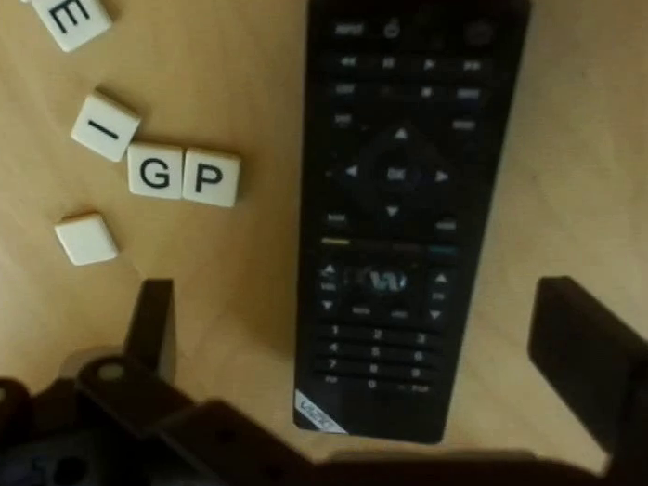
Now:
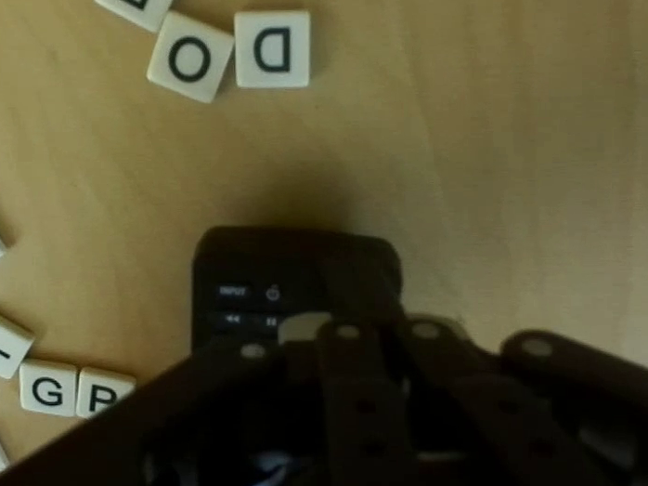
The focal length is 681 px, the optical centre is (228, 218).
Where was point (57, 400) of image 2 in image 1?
[164, 181]
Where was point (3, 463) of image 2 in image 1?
[112, 252]
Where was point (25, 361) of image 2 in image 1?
[132, 142]
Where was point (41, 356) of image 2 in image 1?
[148, 138]
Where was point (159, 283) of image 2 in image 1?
[266, 52]
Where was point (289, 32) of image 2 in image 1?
out of view
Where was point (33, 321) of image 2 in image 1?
[140, 101]
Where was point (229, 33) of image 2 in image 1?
out of view
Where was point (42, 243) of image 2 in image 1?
[148, 14]
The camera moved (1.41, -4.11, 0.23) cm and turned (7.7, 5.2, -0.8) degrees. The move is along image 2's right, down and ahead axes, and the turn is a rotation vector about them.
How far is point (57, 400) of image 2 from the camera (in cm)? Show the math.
Match in image 1: (164, 181)
Lens distortion: small
Without the rotation = (164, 181) rotated by (-7.7, -5.2, 0.8) degrees = (101, 272)
Parallax in y = 272 - 400 = -128 px
Pixels from centre = 272 - 218 = 54 px
Depth = (focal length * move down - pixels from centre * move ahead) / parallax = (681 * (-4.11) - 54 * 0.23) / (-128) = (-2798.91 - 12.42) / (-128) = -2811.33 / (-128) = 22.0 cm
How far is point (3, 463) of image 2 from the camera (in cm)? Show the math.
Match in image 1: (112, 252)
Lens distortion: small
Without the rotation = (112, 252) rotated by (-7.7, -5.2, 0.8) degrees = (44, 344)
Parallax in y = 344 - 463 = -119 px
Pixels from centre = 344 - 218 = 126 px
Depth = (focal length * move down - pixels from centre * move ahead) / parallax = (681 * (-4.11) - 126 * 0.23) / (-119) = (-2798.91 - 28.98) / (-119) = -2827.89 / (-119) = 23.8 cm
